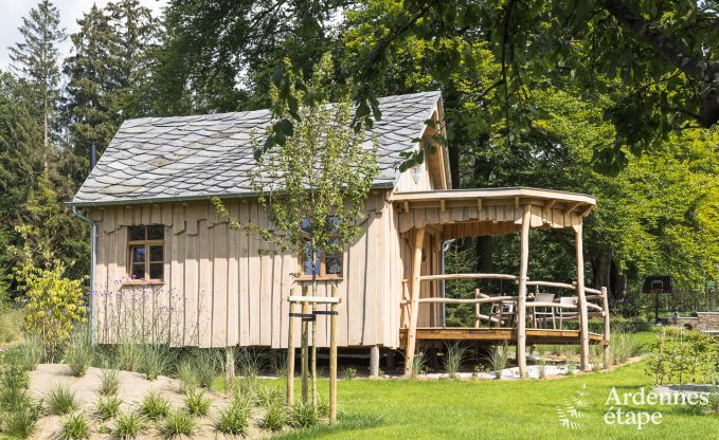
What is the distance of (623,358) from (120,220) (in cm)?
1026

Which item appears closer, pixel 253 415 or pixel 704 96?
pixel 704 96

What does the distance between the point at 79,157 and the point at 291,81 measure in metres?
44.2

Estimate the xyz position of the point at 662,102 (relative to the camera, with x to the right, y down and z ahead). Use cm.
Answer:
(184, -72, 563)

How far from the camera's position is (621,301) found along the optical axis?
116 feet

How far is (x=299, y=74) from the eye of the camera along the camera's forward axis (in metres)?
5.33

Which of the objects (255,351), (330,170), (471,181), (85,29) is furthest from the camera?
(85,29)

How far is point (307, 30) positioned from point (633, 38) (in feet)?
7.32

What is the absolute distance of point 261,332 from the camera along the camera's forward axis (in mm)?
17328

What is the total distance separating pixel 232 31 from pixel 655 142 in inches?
1131

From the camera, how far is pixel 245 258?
17484 mm

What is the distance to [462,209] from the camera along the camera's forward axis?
1662cm

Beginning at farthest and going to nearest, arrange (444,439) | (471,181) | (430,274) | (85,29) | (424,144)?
(85,29) → (471,181) → (430,274) → (444,439) → (424,144)

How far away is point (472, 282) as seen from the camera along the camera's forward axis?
2623 cm

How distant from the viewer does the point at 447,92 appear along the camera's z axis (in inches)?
1104

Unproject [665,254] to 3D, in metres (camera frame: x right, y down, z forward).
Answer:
(10.07, 1.13, 30.41)

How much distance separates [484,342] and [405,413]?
7648mm

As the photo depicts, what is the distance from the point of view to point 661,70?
5754 millimetres

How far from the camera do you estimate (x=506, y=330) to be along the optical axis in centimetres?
1664

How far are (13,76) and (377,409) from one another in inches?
1916

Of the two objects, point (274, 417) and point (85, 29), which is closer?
point (274, 417)

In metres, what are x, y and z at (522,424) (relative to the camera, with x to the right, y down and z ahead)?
(1.77, 2.22, 10.02)
